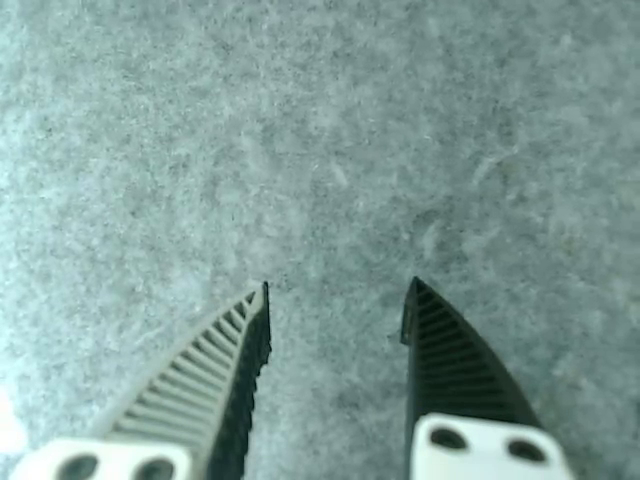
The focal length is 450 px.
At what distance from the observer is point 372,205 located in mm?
153

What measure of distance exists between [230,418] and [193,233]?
0.261 feet

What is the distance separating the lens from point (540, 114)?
0.505 feet

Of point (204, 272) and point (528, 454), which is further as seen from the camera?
point (204, 272)

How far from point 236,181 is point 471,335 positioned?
9.1cm

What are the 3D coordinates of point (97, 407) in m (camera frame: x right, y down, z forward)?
(-0.071, 0.058, 0.153)

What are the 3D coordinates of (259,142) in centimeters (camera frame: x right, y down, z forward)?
(-1.7, -3.2, 15.7)

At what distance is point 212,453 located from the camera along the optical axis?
76mm

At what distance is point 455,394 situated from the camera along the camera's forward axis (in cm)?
8.8

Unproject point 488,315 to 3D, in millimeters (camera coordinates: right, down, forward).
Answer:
(59, 26, 149)

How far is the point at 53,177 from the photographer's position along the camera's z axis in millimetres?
159

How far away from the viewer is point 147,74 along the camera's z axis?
162mm

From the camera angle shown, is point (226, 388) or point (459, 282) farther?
point (459, 282)

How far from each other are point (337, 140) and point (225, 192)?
0.139 ft

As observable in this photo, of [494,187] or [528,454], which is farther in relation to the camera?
[494,187]

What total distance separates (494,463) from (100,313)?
0.130 metres

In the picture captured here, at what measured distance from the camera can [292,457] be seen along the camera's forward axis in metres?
0.149

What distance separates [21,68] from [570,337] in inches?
8.33

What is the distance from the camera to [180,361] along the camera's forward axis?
0.319 ft

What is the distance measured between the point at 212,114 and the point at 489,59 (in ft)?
0.319

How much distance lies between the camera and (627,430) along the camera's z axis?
146mm
